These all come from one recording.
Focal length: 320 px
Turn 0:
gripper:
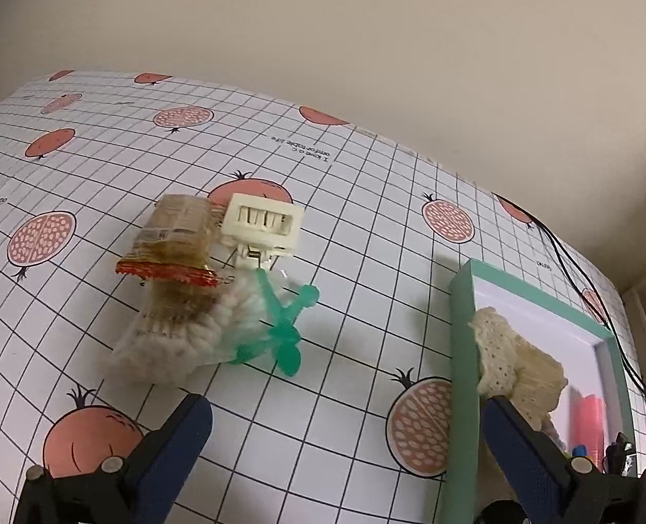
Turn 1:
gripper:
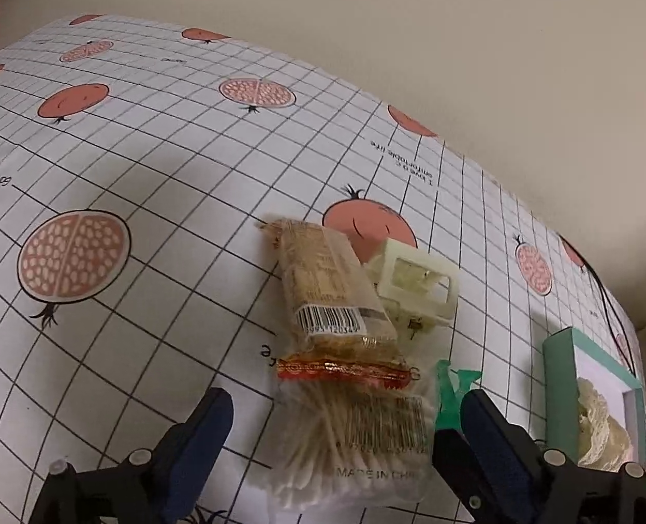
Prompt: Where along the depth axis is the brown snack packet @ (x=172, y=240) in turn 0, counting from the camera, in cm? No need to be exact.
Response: 15 cm.

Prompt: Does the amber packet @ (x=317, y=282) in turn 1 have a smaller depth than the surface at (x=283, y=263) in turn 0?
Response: Yes.

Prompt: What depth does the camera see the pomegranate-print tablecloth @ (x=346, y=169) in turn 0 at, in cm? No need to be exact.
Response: 32 cm.

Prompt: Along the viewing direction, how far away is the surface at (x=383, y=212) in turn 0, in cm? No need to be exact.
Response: 29 cm.

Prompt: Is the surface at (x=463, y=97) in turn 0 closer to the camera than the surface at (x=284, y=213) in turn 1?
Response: No.

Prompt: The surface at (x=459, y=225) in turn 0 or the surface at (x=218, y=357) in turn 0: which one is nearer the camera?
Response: The surface at (x=218, y=357) in turn 0.

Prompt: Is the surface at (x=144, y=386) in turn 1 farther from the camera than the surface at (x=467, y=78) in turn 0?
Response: No.

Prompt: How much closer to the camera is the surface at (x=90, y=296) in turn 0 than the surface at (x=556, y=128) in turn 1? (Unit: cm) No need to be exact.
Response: 14 cm.

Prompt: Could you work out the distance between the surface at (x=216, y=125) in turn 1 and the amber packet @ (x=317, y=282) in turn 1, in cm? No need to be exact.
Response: 17 cm.

